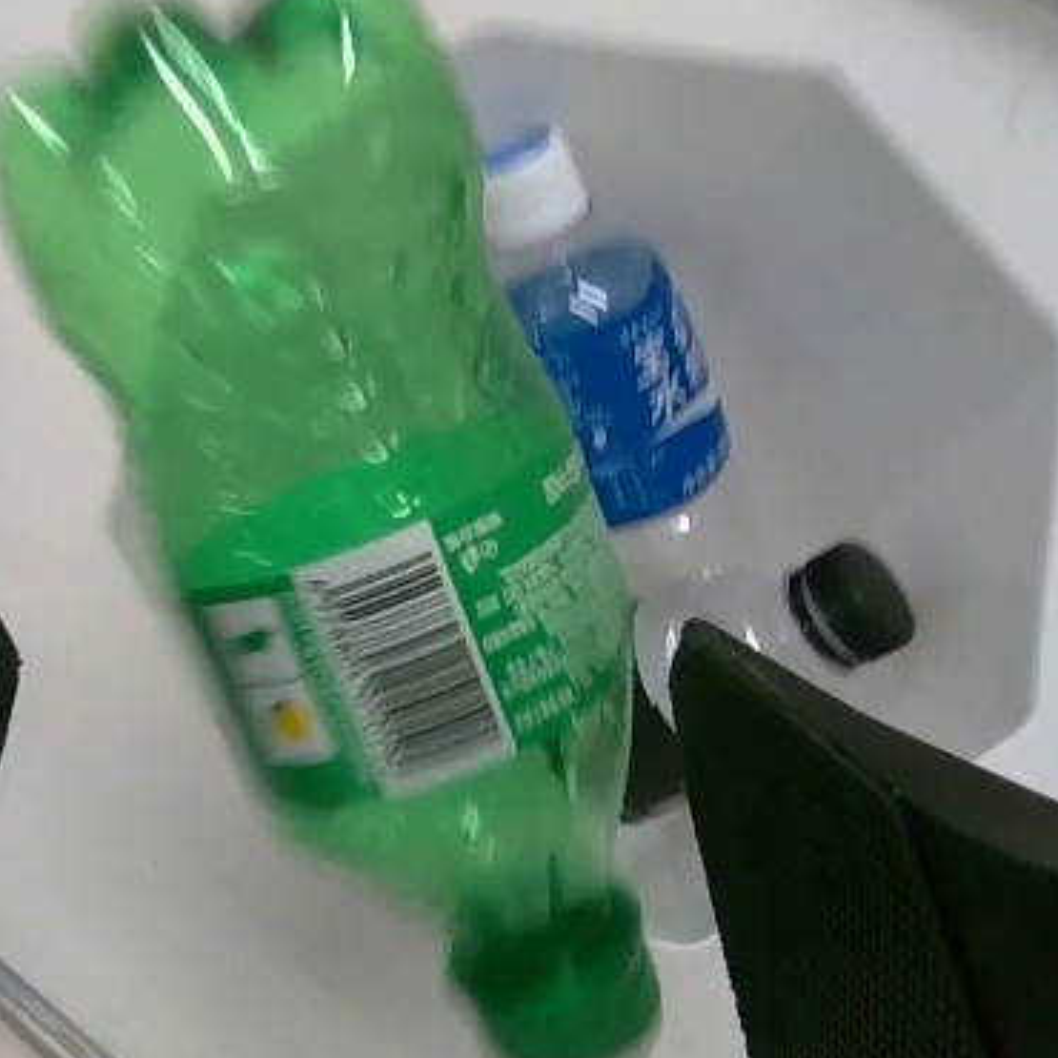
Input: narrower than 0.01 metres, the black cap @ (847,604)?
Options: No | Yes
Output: No
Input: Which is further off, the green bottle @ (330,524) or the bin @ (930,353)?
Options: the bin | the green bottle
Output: the bin
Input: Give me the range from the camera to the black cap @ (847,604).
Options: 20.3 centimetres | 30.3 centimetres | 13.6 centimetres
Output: 30.3 centimetres
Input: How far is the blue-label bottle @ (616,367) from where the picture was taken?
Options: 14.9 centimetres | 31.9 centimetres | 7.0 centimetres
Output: 31.9 centimetres
